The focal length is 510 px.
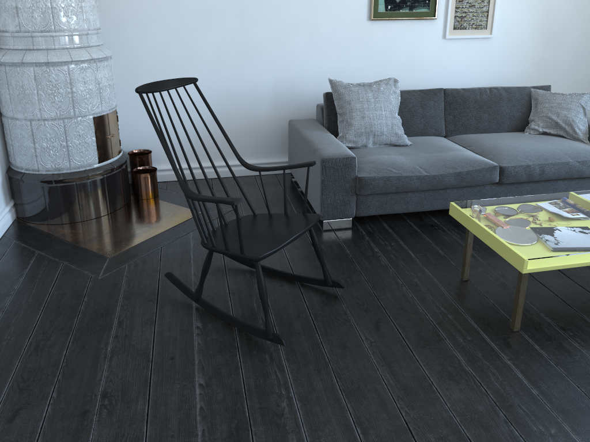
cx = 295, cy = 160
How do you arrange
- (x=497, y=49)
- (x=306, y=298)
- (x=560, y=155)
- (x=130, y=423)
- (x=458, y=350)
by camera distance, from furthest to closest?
(x=497, y=49)
(x=560, y=155)
(x=306, y=298)
(x=458, y=350)
(x=130, y=423)

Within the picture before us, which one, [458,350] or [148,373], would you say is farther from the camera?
[458,350]

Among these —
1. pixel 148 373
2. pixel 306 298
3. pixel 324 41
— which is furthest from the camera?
pixel 324 41

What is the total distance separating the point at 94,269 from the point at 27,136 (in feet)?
3.26

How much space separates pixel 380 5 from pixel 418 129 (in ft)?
3.33

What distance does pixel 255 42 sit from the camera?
12.6 feet

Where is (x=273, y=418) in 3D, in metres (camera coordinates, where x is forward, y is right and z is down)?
(1.75, -0.07, 0.89)

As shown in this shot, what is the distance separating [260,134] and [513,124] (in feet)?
6.57

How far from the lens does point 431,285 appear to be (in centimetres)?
255

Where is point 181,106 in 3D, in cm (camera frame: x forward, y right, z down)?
(387, -87, -42)

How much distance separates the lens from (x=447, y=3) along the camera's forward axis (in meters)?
4.06

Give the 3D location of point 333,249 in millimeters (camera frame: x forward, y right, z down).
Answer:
(2922, 224, 513)

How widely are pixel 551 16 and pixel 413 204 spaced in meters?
2.32

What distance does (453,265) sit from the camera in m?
2.75

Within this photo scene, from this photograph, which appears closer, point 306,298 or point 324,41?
point 306,298

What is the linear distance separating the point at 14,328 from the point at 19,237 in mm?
984

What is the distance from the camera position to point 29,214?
3240 mm

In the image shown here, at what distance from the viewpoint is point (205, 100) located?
2543 mm

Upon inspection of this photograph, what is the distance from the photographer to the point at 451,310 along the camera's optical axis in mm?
2353

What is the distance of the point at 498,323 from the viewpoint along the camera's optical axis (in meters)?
2.26

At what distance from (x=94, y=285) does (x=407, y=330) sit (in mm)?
1540

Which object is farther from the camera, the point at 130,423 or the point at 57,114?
the point at 57,114

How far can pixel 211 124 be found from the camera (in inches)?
156
